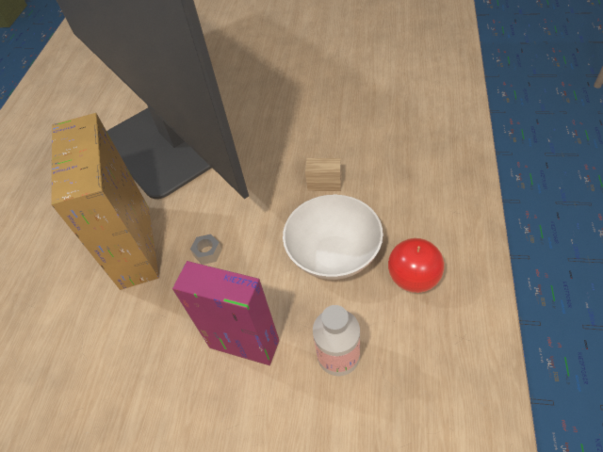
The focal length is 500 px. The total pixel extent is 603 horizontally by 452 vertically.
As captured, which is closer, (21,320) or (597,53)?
(21,320)

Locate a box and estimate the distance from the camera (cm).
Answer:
(228, 311), 53.7 cm

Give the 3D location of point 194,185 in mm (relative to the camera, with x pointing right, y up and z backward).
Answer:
(-183, 68, -848)

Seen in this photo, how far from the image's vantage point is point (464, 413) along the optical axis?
1.936 ft

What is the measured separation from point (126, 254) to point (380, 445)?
409 millimetres

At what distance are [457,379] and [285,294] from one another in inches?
9.92

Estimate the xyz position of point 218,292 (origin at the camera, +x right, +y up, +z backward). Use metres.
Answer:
(-0.089, -0.071, -0.527)

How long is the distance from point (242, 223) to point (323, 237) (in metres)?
0.13

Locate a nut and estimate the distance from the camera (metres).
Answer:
(204, 243), 0.762 metres

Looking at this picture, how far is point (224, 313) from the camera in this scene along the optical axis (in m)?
0.55

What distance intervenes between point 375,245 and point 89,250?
15.18 inches

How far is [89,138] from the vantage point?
633mm

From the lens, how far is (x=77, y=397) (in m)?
0.65

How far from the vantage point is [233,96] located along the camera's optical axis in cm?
97.8

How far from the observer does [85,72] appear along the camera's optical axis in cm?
107.5

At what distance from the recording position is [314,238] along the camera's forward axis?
0.75 meters

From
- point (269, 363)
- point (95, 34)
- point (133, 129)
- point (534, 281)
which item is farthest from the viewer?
point (534, 281)

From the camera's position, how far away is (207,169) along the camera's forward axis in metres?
0.86

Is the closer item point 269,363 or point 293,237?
point 269,363
